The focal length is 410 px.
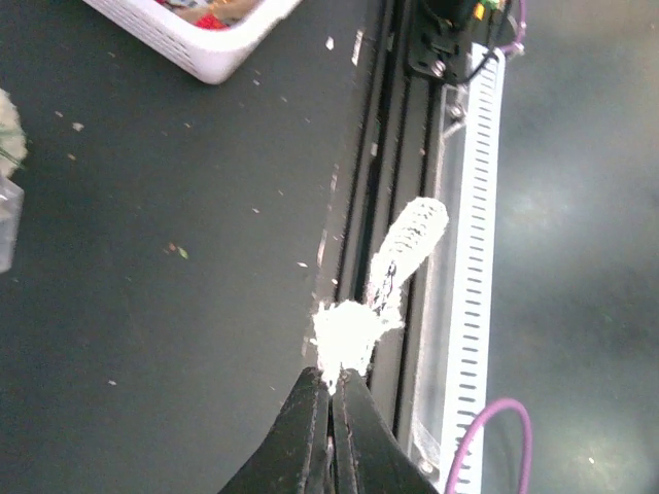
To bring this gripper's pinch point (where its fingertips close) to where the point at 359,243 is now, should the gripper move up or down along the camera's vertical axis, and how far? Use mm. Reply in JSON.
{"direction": "up", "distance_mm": 39}

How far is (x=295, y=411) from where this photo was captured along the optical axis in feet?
0.236

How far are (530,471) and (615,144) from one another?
0.392m

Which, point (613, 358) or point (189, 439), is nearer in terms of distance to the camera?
point (189, 439)

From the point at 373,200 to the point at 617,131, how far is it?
0.346 meters

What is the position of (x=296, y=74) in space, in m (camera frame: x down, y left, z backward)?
(-0.174, 0.035, -0.401)

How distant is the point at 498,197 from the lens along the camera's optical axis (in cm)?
42.5

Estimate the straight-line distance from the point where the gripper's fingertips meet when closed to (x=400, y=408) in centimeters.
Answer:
27.3

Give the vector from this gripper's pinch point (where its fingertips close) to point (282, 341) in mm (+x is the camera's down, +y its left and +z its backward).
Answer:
(42, 40, -238)

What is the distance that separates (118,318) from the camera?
0.307m

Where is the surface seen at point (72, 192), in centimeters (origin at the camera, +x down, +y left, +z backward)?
(-4.5, 20.7, -32.1)

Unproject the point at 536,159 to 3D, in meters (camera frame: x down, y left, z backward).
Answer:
(-0.102, -0.231, -0.451)

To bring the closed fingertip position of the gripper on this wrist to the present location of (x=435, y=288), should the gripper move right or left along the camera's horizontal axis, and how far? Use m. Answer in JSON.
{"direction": "right", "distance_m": 0.097}

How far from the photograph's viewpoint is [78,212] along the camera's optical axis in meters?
0.318

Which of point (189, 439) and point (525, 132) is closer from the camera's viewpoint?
point (189, 439)

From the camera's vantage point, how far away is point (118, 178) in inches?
13.11

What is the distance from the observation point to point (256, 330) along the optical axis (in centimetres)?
33.1

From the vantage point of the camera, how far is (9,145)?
28.9 cm

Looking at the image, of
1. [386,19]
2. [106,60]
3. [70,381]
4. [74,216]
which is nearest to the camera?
[70,381]

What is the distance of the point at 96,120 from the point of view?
0.340m

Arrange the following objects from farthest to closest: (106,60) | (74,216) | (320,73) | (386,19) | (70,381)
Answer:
(386,19) → (320,73) → (106,60) → (74,216) → (70,381)

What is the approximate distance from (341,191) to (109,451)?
0.910ft

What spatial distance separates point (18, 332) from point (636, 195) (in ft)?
2.077

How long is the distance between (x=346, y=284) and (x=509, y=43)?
1.195 feet

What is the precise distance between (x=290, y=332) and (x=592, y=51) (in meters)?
0.530

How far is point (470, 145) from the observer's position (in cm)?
43.0
